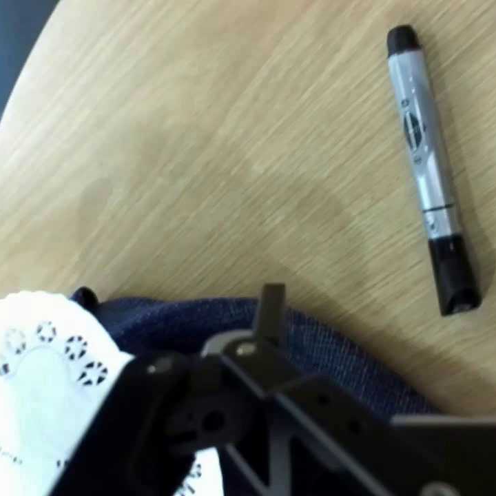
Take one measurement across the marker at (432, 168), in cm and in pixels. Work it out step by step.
Physical size ≈ 1.6 cm
Opposite edges: (413, 172), (448, 165)
Size in pixels = √((448 − 413)² + (172 − 165)²) = 36 px
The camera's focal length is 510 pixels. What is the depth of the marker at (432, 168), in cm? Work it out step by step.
Distance = focal length × physical size ÷ size in pixels = 510 × 1.6 ÷ 36 = 22.7 cm
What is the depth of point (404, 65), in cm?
21.8
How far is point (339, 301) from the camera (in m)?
0.262
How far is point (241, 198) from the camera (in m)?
0.276
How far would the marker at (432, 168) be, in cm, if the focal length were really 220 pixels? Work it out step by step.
Distance = focal length × physical size ÷ size in pixels = 220 × 1.6 ÷ 36 = 9.8 cm
